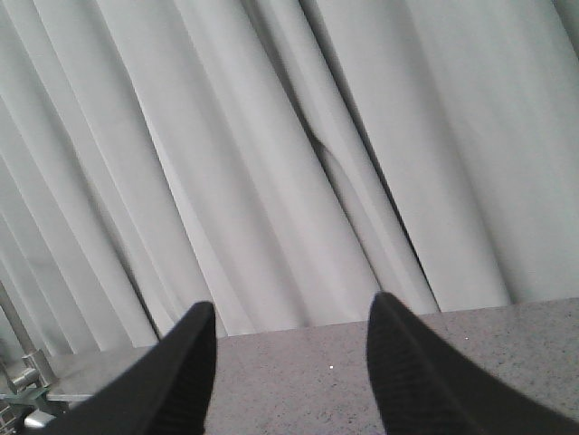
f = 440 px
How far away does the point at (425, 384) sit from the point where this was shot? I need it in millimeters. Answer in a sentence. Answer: The camera is separated from the point at (425, 384) by 74 millimetres.
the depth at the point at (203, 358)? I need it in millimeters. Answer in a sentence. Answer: The distance between the lens and the point at (203, 358) is 95 millimetres.
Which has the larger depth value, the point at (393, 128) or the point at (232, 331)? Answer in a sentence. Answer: Of the point at (393, 128) and the point at (232, 331), the one sitting further away is the point at (232, 331).
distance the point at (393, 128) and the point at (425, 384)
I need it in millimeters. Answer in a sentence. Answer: The point at (393, 128) and the point at (425, 384) are 537 millimetres apart.
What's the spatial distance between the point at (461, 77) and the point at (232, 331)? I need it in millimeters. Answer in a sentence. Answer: The estimated distance from the point at (232, 331) to the point at (461, 77) is 616 millimetres.
